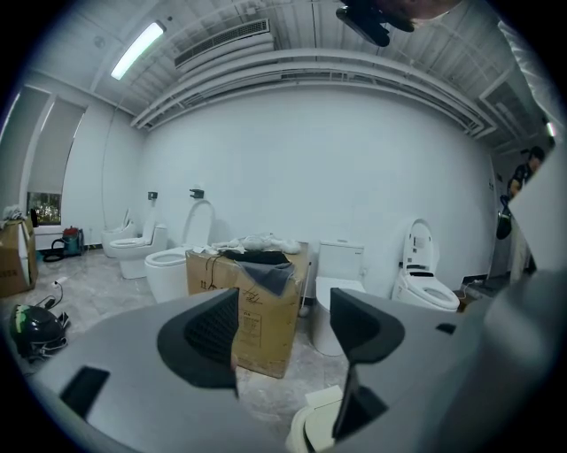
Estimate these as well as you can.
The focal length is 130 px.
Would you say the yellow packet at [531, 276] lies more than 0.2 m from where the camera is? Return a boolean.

I'd need a view that shows the yellow packet, and this one doesn't.

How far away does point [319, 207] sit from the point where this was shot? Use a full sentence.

From the viewpoint of this photo, point [319, 207] is 1.215 m away.

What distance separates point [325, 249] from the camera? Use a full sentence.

The picture puts point [325, 249] at a depth of 1.006 m.

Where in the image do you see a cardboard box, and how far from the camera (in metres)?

[257, 300], 0.460 m

